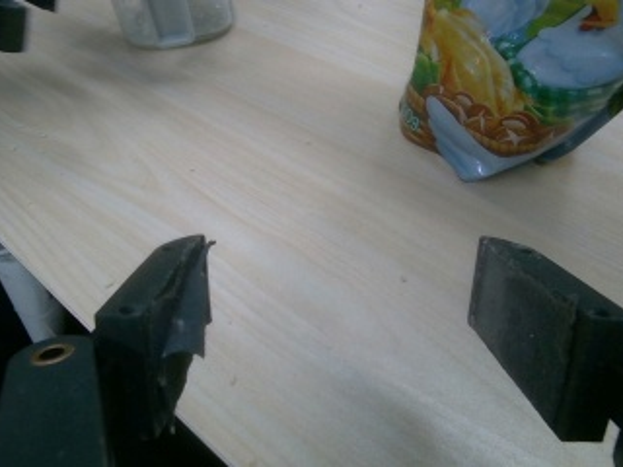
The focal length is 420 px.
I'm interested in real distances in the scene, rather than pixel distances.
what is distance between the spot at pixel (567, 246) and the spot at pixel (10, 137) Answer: About 28.2 cm.
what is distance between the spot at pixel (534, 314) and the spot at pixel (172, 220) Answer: About 15.3 cm.
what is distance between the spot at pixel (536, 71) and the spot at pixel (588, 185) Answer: About 7.1 cm.
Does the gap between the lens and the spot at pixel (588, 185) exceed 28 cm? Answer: No.
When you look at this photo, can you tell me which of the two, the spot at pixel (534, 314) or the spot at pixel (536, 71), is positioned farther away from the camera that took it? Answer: The spot at pixel (536, 71).
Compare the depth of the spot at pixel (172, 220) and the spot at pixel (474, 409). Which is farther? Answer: The spot at pixel (172, 220).
